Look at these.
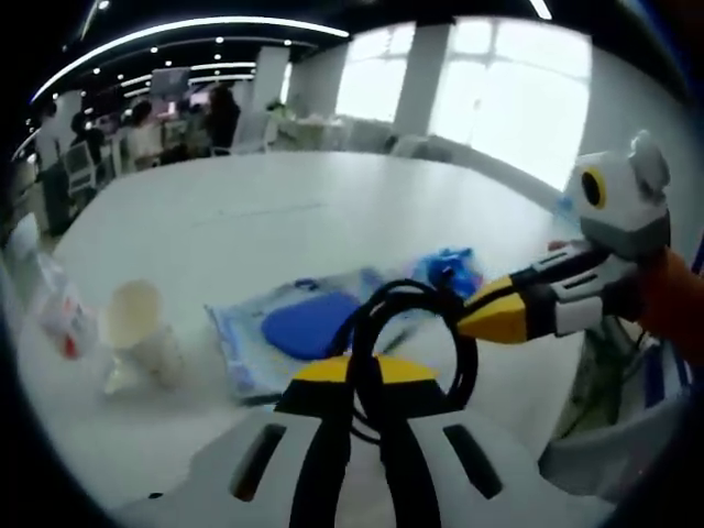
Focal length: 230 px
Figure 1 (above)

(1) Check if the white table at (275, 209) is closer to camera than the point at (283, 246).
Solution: no
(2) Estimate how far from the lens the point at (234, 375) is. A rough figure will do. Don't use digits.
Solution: sixteen centimetres
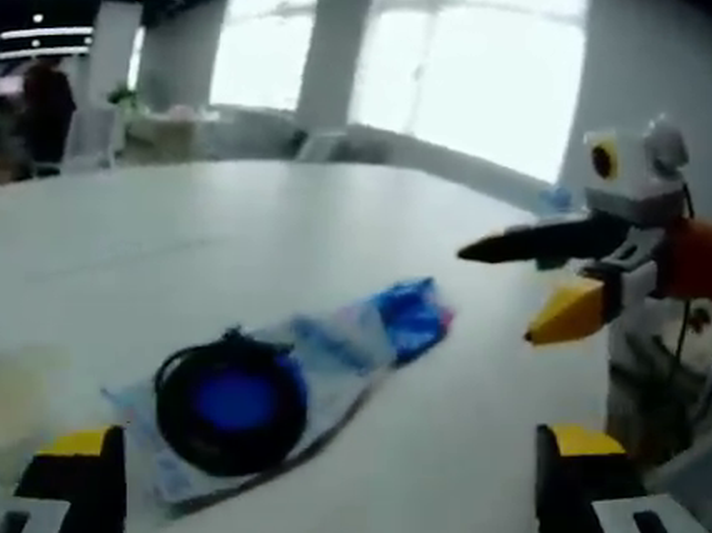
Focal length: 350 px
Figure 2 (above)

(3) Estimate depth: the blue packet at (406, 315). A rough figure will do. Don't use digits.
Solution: forty centimetres
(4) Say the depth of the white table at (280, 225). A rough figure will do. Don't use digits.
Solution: sixty-three centimetres
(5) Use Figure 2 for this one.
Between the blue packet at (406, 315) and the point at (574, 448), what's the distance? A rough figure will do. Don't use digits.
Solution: thirty-two centimetres
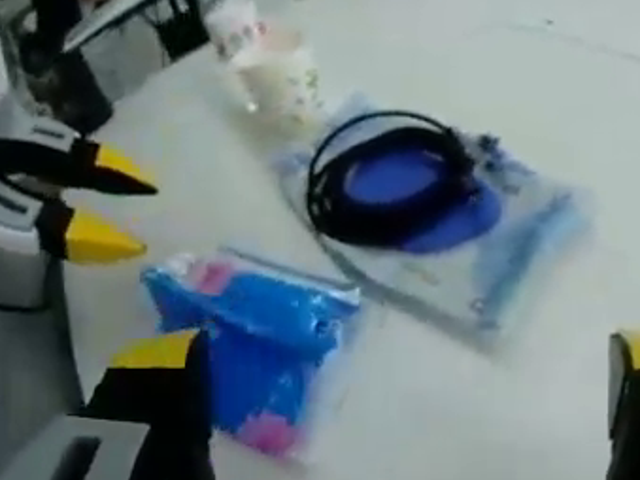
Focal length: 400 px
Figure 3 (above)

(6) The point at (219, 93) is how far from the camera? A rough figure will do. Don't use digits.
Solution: forty-nine centimetres
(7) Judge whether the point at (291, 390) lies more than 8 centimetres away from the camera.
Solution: yes
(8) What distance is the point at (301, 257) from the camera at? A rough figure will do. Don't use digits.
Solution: twenty-six centimetres
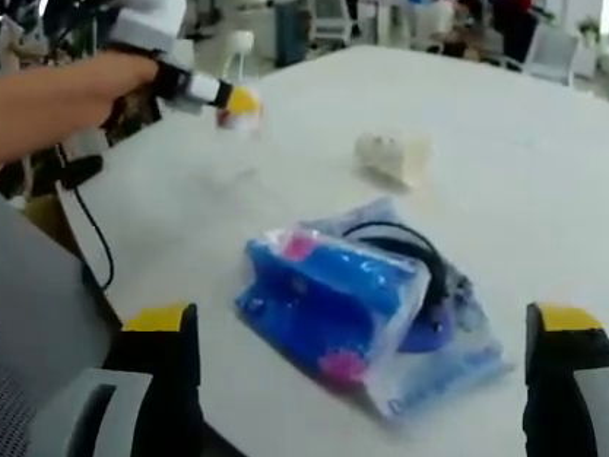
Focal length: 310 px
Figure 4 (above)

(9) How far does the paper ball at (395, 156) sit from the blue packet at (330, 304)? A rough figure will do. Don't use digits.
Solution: twenty-one centimetres
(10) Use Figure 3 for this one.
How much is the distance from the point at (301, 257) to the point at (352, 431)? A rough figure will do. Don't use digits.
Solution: twelve centimetres
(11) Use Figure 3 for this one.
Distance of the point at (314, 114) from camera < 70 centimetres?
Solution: yes
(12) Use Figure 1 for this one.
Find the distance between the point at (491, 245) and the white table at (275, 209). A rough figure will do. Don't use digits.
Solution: fifty centimetres
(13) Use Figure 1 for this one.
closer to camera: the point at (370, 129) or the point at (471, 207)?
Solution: the point at (471, 207)
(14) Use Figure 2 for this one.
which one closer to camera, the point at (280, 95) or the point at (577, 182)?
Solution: the point at (577, 182)
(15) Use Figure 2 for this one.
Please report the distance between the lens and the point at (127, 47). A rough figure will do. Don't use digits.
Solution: three hundred seventy-five centimetres
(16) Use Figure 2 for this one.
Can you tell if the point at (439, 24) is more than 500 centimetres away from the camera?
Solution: no
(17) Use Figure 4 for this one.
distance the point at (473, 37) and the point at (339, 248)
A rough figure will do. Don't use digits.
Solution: two hundred seventy-seven centimetres
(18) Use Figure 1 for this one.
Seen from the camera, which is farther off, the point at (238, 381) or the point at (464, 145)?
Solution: the point at (464, 145)
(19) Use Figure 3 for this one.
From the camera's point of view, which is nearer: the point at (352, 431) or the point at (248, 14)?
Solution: the point at (352, 431)
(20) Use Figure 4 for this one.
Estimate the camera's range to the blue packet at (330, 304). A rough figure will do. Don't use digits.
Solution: twenty-one centimetres
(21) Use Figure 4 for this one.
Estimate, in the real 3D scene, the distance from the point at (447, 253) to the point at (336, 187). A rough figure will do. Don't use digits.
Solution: sixteen centimetres
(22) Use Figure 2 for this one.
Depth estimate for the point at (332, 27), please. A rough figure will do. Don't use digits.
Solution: two hundred seventy centimetres
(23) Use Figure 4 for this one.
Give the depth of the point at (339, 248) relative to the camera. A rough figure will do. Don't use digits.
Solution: twenty-six centimetres
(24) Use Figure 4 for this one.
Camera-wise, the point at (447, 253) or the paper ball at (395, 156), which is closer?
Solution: the point at (447, 253)
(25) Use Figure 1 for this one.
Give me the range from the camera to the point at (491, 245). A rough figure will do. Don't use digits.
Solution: fifty-one centimetres
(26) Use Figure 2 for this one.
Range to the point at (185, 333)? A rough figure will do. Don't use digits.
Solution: thirty centimetres
